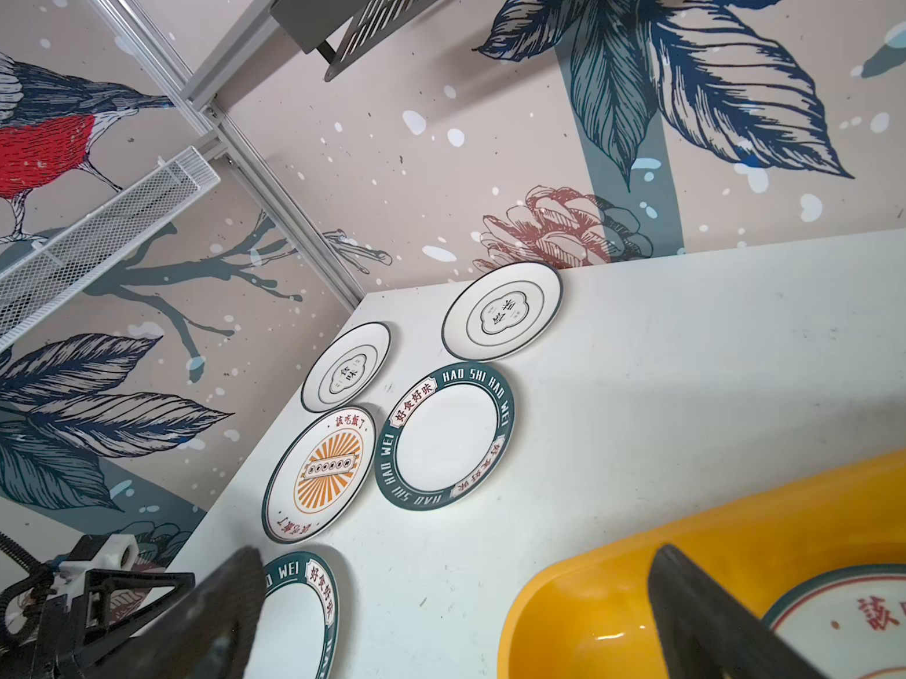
### Euclidean distance, fingertips → the rim-lettered plate at (449, 423)?
Options: 0.37 m | 0.20 m
0.37 m

